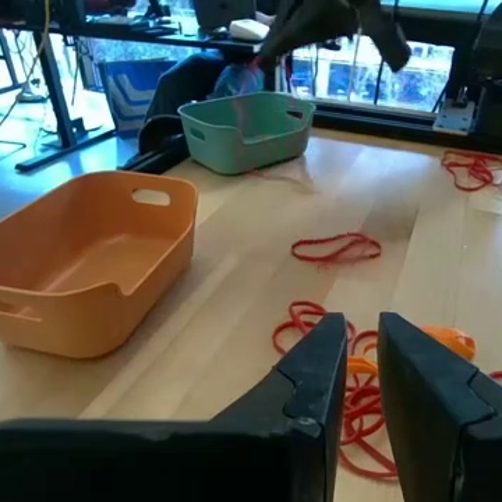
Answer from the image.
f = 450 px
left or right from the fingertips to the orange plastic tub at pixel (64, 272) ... left
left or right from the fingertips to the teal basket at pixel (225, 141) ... left
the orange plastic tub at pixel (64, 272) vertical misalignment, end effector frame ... down by 7.1 centimetres
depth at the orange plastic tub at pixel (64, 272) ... 33.5 centimetres
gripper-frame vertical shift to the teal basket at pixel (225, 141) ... up by 0.5 centimetres
